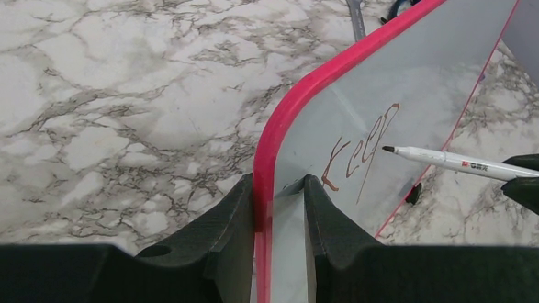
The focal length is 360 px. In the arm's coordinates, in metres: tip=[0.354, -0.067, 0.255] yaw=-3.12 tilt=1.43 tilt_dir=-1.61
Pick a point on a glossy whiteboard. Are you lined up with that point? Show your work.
Glossy whiteboard: pixel (398, 88)
Where the gripper would land if lowered straight down: (280, 184)
Error right in the picture ≈ 0.060 m
Error up in the picture ≈ 0.060 m
Picture right, in the arm's axes = (cos(yaw), sin(yaw)) = (cos(-3.12), sin(-3.12)) = (-1.000, -0.022)
Picture up, in the arm's axes = (-sin(yaw), cos(yaw)) = (0.022, -1.000)
Move = error right * picture right + error up * picture up = 0.060 * (-1.000, -0.022) + 0.060 * (0.022, -1.000) = (-0.059, -0.061) m
Goal = tip + move = (0.354, -0.067) + (-0.059, -0.061) = (0.295, -0.128) m
Distance to move = sqrt((-0.059)^2 + (-0.061)^2) = 0.085 m
Lined up (within 0.02 m)? 0.085 >= 0.02, so no
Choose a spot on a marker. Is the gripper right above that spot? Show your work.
Marker: pixel (462, 163)
Where the gripper would land if lowered straight down: (280, 184)
Error right in the picture ≈ 0.113 m
Error up in the picture ≈ 0.034 m
Picture right, in the arm's axes = (cos(yaw), sin(yaw)) = (cos(-3.12), sin(-3.12)) = (-1.000, -0.022)
Picture up, in the arm's axes = (-sin(yaw), cos(yaw)) = (0.022, -1.000)
Move = error right * picture right + error up * picture up = 0.113 * (-1.000, -0.022) + 0.034 * (0.022, -1.000) = (-0.112, -0.036) m
Goal = tip + move = (0.354, -0.067) + (-0.112, -0.036) = (0.242, -0.103) m
Distance to move = sqrt((-0.112)^2 + (-0.036)^2) = 0.118 m
Lined up (within 0.02 m)? 0.118 >= 0.02, so no
